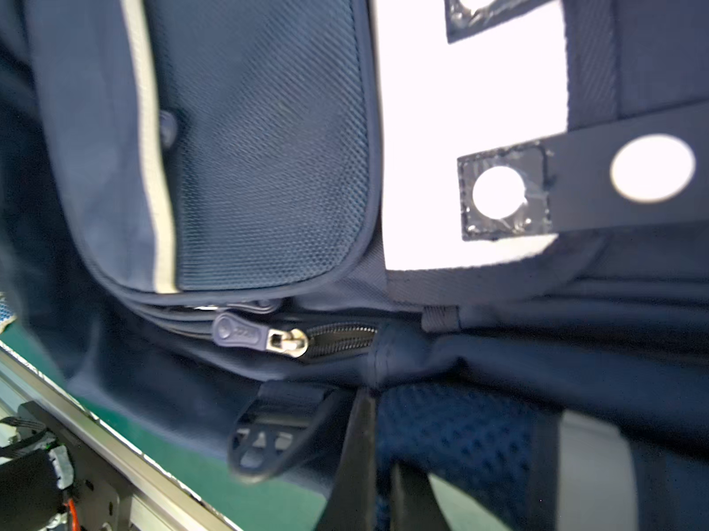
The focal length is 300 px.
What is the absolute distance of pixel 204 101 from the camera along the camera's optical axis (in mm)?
105

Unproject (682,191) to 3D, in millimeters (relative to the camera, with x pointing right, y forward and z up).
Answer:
(66, 57, 14)

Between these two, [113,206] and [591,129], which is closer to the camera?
[591,129]

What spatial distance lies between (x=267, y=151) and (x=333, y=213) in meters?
0.030

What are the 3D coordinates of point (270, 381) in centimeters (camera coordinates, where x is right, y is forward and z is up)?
(-3.1, 11.3, -4.0)

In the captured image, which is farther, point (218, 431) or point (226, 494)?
point (226, 494)

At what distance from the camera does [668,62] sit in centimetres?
5.6

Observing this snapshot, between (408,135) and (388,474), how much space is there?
0.262ft

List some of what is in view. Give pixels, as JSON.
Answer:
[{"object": "blue mesh fabric", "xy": [449, 436]}]

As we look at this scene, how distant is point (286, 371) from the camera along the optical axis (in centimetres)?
11.6

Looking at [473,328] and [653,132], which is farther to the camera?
[473,328]

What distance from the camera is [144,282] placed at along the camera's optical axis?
0.119 metres

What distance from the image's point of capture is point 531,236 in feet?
0.236

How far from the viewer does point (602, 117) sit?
0.061 meters

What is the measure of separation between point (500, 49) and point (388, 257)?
0.056 meters

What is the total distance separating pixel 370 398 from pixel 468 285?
0.044 meters

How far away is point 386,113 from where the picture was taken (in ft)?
0.269

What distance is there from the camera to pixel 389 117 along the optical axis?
3.23 inches
